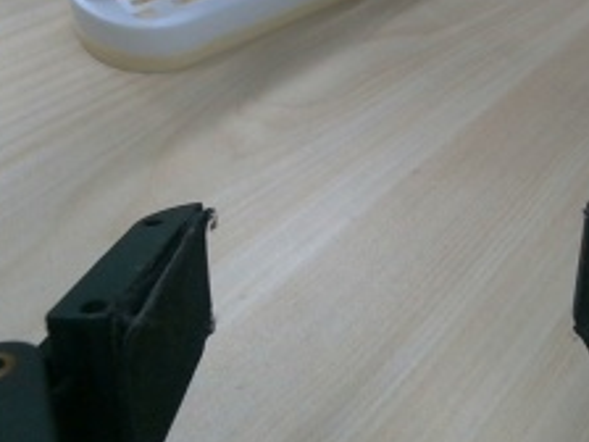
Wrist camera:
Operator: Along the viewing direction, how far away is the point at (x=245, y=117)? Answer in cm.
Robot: The point at (x=245, y=117) has a depth from the camera of 24.2 centimetres.
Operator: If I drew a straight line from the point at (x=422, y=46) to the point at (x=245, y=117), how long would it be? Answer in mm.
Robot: The direct distance between the point at (x=422, y=46) and the point at (x=245, y=117) works out to 105 millimetres.
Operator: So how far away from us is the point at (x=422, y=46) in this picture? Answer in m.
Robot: The estimated depth of the point at (x=422, y=46) from the camera is 0.283 metres.
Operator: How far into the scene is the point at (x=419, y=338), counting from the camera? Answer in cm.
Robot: The depth of the point at (x=419, y=338) is 19.3 centimetres.
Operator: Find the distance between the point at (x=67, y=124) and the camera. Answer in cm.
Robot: The point at (x=67, y=124) is at a depth of 22.9 centimetres.
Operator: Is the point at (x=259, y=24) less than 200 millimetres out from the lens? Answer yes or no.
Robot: No.
